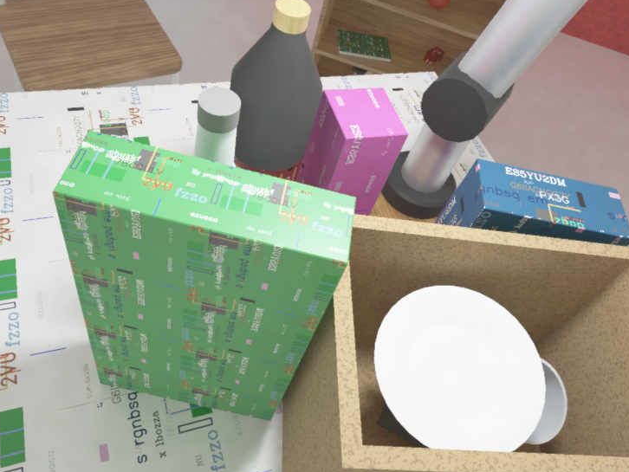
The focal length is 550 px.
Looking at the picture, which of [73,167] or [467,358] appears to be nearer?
[73,167]

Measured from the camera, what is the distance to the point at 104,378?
533 millimetres

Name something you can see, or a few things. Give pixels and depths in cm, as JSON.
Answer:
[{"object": "box", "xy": [198, 271], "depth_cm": 35.4}, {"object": "plate", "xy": [459, 371], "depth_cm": 47.5}]

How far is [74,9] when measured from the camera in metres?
1.623

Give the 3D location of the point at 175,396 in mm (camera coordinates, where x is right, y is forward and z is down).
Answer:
(-138, 543, 159)

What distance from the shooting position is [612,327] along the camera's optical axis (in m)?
0.521

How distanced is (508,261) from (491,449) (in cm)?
16.1

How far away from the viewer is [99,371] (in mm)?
519

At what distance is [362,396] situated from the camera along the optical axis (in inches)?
23.48

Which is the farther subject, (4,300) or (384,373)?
(4,300)

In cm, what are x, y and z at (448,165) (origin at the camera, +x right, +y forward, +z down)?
(17.5, 71.4, -9.2)

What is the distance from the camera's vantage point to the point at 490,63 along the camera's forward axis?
58.4 cm

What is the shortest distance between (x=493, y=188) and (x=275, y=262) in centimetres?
26.7

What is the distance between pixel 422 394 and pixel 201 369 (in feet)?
0.627

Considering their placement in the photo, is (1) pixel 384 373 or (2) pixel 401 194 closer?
(1) pixel 384 373

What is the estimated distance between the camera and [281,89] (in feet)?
1.578

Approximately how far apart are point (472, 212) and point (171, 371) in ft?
1.033

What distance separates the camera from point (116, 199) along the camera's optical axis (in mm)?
315
